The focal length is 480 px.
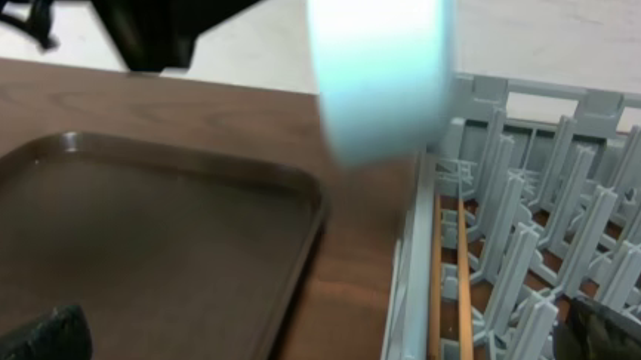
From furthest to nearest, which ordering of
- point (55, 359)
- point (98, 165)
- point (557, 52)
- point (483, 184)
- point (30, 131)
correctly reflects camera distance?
point (557, 52) > point (30, 131) > point (98, 165) > point (483, 184) > point (55, 359)

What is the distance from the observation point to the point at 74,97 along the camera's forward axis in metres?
0.576

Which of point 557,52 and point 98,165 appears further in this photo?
point 557,52

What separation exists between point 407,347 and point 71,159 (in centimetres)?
40.0

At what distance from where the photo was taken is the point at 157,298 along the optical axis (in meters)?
0.318

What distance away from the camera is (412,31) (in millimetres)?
155

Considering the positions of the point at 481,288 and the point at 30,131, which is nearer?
the point at 481,288

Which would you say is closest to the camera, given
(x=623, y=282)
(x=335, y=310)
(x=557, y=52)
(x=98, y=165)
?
(x=623, y=282)

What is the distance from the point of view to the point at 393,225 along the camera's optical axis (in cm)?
39.8

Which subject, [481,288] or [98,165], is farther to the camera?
[98,165]

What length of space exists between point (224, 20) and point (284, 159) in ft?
1.014

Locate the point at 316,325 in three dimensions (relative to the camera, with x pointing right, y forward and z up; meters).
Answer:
(-0.003, 0.308, -0.092)

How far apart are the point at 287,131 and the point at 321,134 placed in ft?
0.124

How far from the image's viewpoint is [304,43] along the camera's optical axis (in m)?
0.586

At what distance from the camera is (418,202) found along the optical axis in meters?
0.254

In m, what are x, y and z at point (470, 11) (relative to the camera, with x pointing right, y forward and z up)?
(0.169, 0.538, 0.191)

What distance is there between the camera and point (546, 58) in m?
0.548

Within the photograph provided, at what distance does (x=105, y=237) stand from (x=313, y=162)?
20.2cm

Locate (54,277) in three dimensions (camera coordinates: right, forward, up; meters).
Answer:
(-0.183, 0.328, -0.067)

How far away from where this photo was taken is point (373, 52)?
0.158 m

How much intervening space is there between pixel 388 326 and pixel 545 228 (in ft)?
0.530

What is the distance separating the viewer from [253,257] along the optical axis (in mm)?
356

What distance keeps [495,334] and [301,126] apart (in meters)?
0.322
